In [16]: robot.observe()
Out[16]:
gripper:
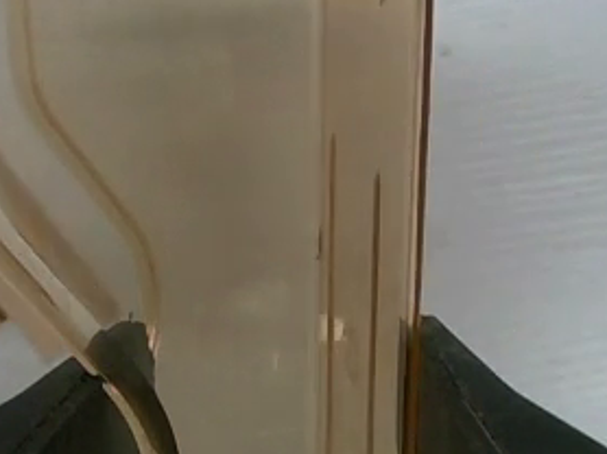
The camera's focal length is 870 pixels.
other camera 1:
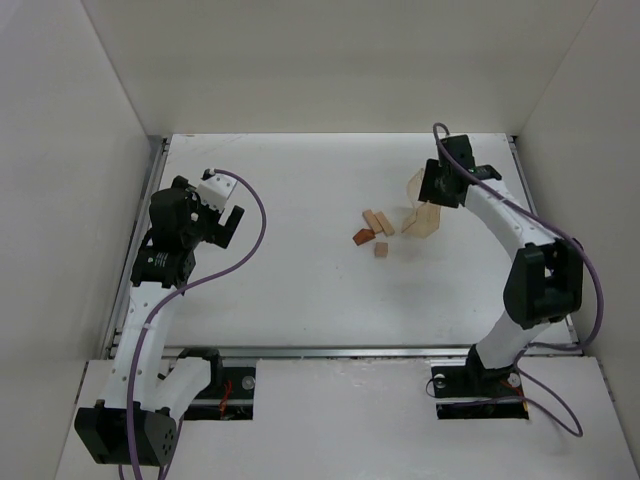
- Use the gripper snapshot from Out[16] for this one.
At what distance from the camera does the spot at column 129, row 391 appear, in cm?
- 12.8 cm.
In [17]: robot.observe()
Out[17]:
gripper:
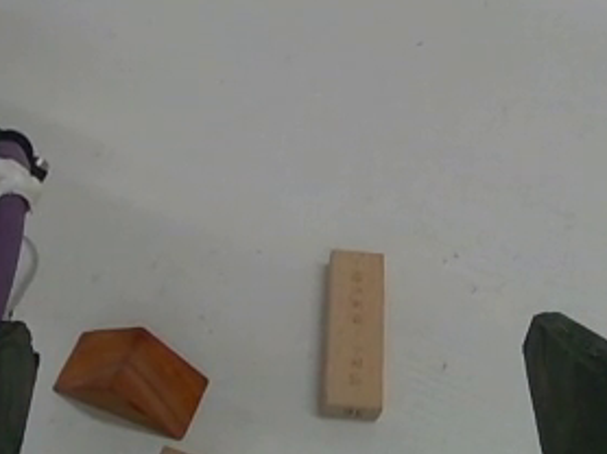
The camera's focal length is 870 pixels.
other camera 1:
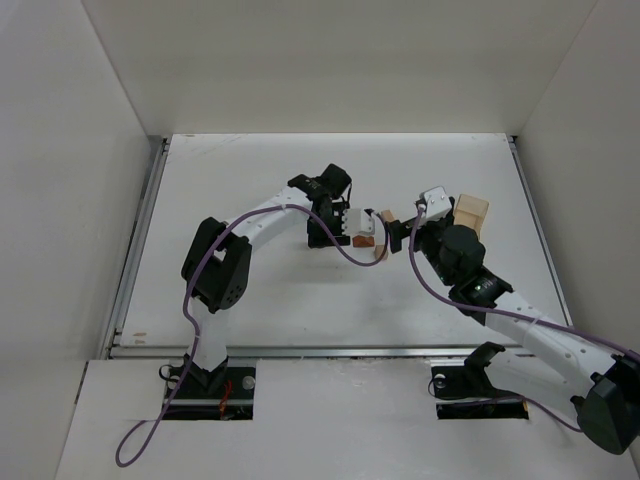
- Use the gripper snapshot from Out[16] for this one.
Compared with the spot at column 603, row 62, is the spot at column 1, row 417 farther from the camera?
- No.
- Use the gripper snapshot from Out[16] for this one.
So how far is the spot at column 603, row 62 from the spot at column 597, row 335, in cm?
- 8.4 cm.
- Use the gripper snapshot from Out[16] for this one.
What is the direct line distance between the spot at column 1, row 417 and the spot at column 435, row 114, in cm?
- 18.5 cm.
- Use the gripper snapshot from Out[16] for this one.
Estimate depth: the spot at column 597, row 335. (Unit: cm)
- 26.9 cm.
